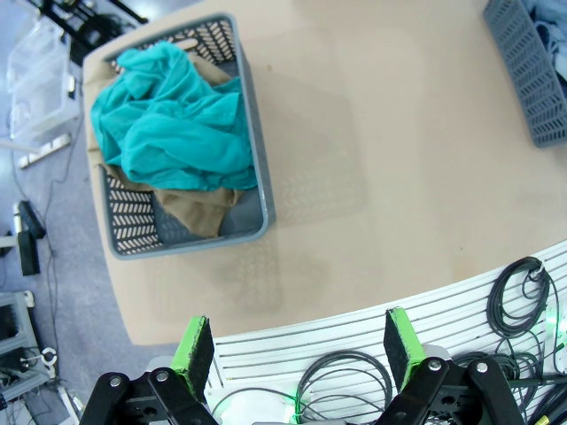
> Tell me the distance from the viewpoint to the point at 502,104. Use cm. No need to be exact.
44 cm
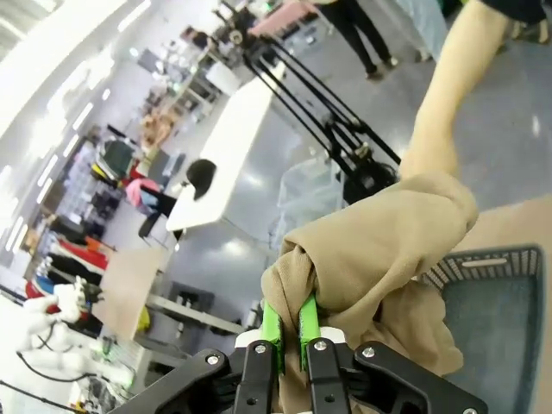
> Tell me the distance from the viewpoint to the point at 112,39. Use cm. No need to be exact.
488 cm
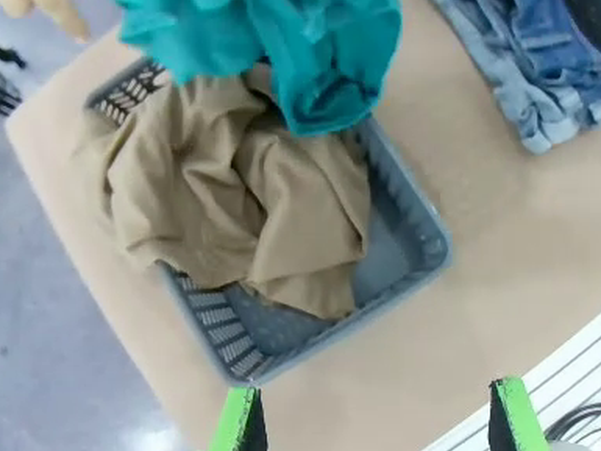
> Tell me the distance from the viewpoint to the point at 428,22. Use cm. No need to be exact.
60 cm
